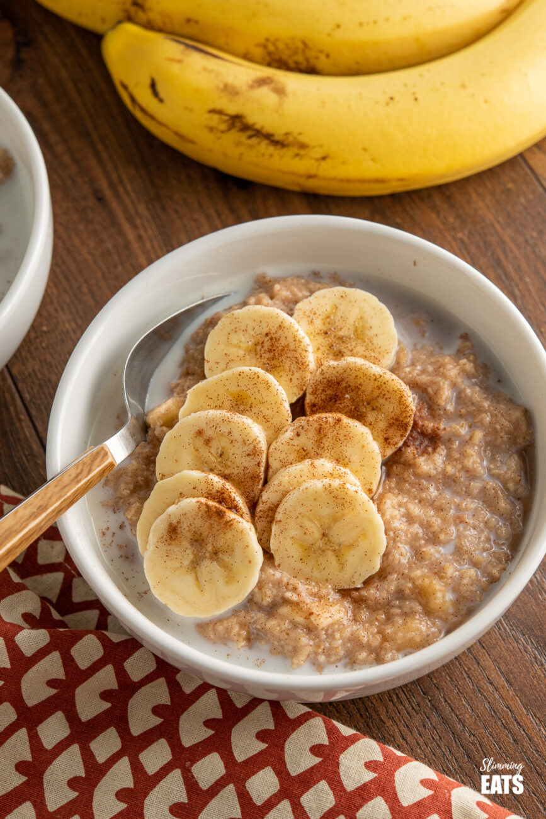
Looking at this photo, what's the depth of point x=77, y=159? Round it. Don't use digits.
Forty-five centimetres
Looking at this photo, what's the depth of the oatmeal porridge located at x=414, y=504? Round it. Don't use digits.
Thirty-six centimetres
Looking at this photo, what's the depth of the banana slice located at x=201, y=557? Round it. Don't use digits.
Thirty-four centimetres
Looking at this photo, what's the depth of point x=528, y=481? Round it. Don't use digits.
Thirty-seven centimetres
Looking at this photo, what's the depth of point x=539, y=416? Round it. Don't use digits.
Thirty-seven centimetres
Looking at this photo, what's the depth of point x=259, y=274? Round it. Don't use digits.
Forty centimetres
how far the oatmeal porridge located at x=414, y=504 from the banana slice located at x=201, y=557
Round it. Don't use digits.
Six centimetres
How far from point x=539, y=416 is point x=259, y=274? Round it. Don't use digits.
Ten centimetres
